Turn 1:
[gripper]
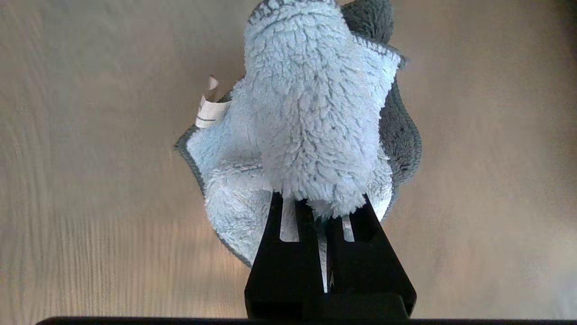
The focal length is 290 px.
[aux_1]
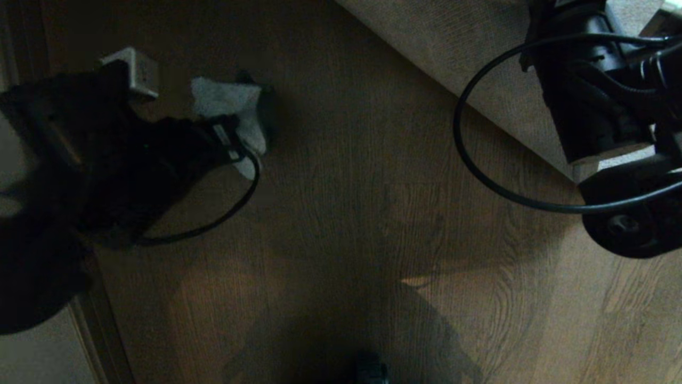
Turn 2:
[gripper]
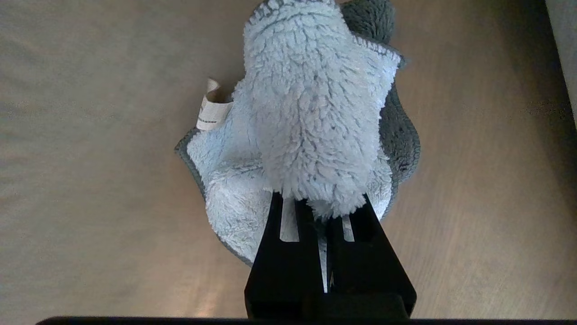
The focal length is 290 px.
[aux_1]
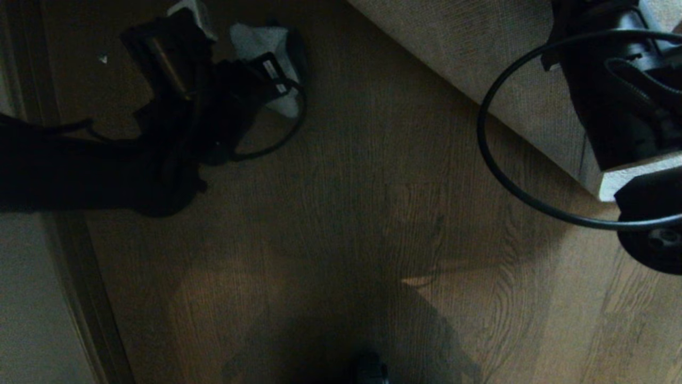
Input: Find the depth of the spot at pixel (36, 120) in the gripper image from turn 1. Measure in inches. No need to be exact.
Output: 8
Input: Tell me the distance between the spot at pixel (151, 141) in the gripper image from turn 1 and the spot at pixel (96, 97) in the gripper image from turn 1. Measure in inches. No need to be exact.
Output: 2
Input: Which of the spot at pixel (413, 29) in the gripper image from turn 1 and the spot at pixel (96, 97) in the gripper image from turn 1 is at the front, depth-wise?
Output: spot at pixel (96, 97) in the gripper image from turn 1
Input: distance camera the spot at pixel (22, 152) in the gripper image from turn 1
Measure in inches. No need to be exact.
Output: 8
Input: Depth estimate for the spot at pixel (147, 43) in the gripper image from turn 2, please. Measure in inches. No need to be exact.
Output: 7
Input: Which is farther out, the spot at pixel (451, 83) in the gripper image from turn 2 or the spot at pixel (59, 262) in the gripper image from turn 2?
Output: spot at pixel (451, 83) in the gripper image from turn 2
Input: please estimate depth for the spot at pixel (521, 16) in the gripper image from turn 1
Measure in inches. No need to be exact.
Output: 11
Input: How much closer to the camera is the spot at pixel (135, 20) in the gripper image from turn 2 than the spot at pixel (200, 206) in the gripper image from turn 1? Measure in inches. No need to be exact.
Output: 3
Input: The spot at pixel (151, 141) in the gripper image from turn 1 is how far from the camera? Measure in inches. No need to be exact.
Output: 9
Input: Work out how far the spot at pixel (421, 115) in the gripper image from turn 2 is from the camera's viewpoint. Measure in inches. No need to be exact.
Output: 9
